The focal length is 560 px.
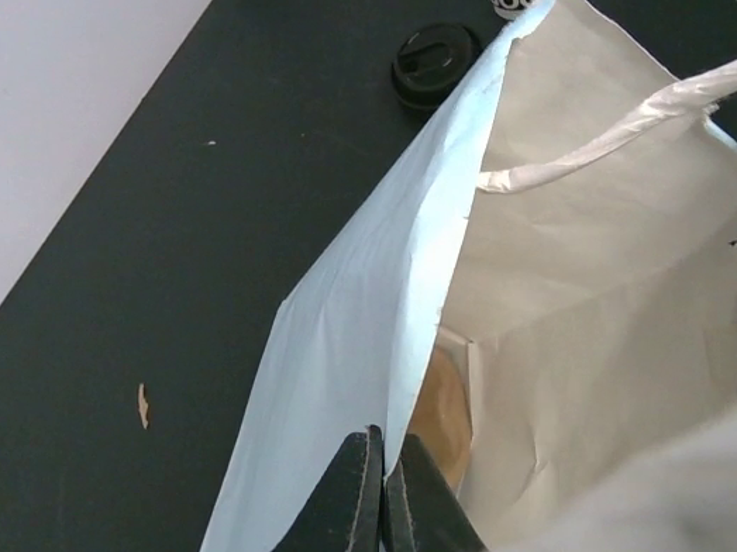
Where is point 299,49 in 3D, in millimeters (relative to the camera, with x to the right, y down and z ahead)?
(-78, -257, 625)

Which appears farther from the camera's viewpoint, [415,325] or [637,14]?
[637,14]

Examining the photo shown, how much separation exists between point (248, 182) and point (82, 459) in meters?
0.281

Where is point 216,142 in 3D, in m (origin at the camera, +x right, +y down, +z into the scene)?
(-0.162, -0.142, 0.590)

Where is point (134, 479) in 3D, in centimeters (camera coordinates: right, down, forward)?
(-17.7, 15.4, 42.0)

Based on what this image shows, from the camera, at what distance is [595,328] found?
0.868 feet

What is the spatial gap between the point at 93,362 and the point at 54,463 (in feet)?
0.287

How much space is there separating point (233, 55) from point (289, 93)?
0.130 m

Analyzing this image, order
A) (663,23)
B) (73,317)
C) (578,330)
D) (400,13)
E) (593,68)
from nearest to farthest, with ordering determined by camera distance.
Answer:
(593,68), (578,330), (663,23), (73,317), (400,13)

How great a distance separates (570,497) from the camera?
25.8 centimetres

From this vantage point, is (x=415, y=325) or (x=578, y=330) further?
(x=578, y=330)

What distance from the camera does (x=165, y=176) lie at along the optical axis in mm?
591

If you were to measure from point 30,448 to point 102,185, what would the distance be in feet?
0.959

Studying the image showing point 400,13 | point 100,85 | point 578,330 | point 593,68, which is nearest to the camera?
point 593,68

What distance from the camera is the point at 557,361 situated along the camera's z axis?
0.281 m

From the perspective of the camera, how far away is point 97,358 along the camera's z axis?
0.495 m

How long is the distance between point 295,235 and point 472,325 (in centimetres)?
21.9

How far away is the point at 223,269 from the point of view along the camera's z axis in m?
0.495

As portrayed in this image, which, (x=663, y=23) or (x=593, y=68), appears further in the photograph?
(x=663, y=23)

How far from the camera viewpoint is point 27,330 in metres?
0.545

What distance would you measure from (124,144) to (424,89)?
1.247 feet

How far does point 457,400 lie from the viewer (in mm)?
318

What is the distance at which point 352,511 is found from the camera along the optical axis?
6.4 centimetres
